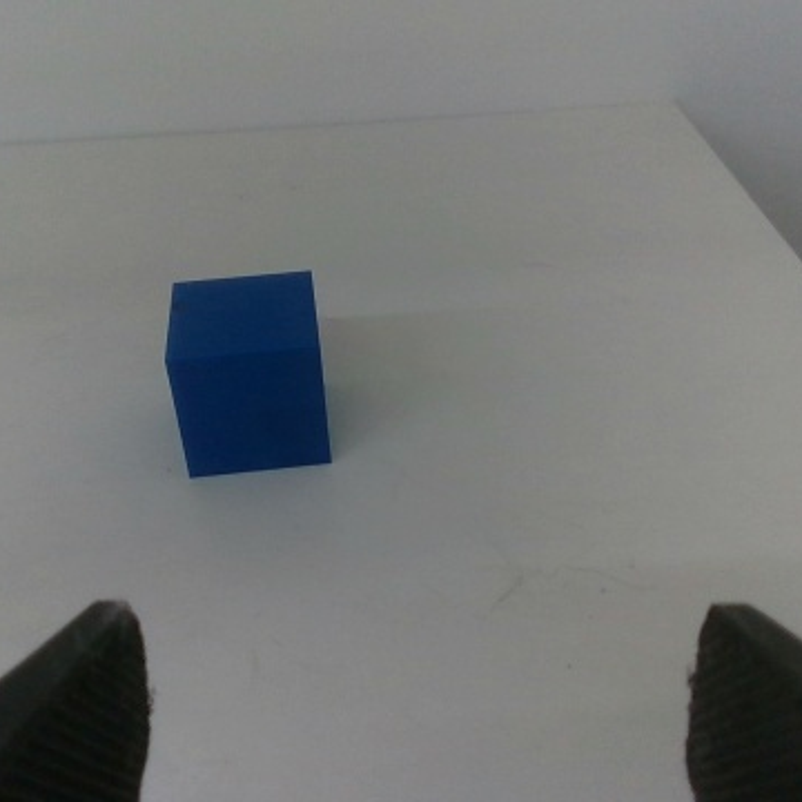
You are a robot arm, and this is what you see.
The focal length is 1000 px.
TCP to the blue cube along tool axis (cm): 21.1
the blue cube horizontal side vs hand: left
